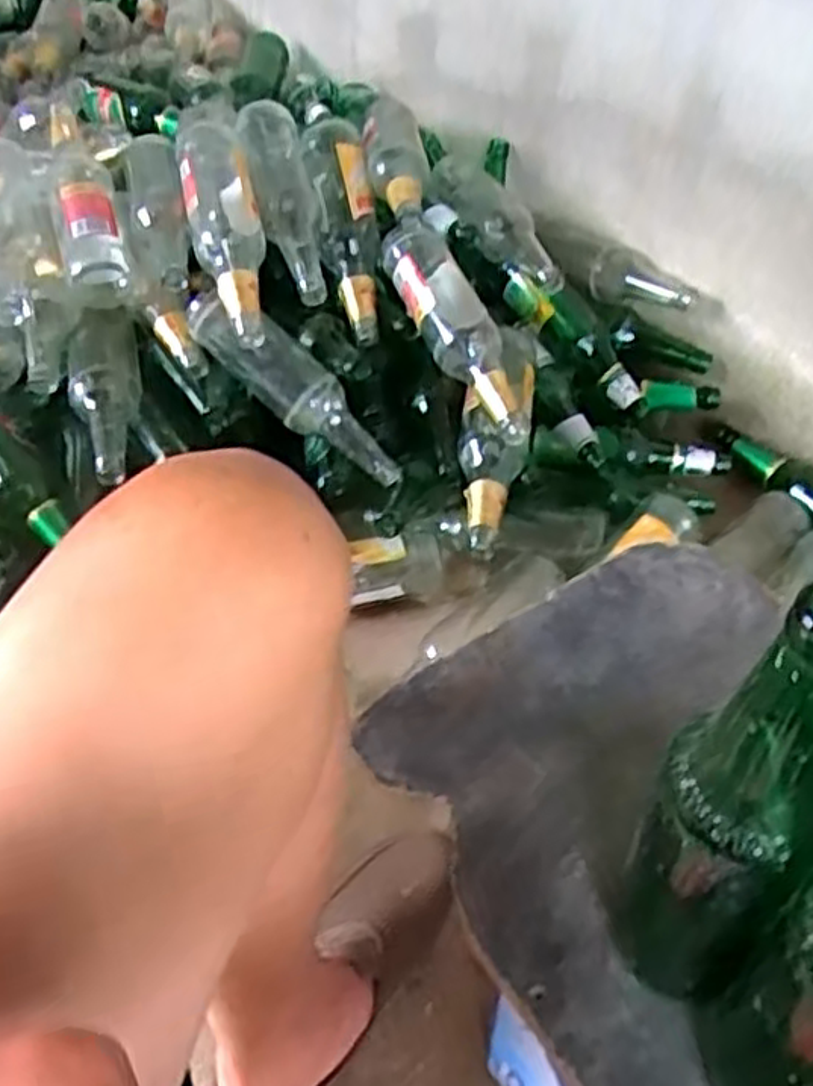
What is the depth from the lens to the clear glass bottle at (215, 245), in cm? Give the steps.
Opposite edges: (199, 117), (254, 345)
Actual span across the line of sight ≈ 23.8 cm
Apparent span = √((254 - 199)² + (345 - 117)²) = 235 px
Focal length ≈ 950 px
Distance from the camera = focal length · actual span / apparent span = 950 · 23.8 / 235 = 96.2 cm
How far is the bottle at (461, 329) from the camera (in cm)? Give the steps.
Opposite edges: (393, 227), (524, 436)
Actual span across the line of sight ≈ 25.0 cm
Apparent span = √((524 - 393)² + (436 - 227)²) = 247 px
Distance from the camera = focal length · actual span / apparent span = 950 · 25.0 / 247 = 96.2 cm
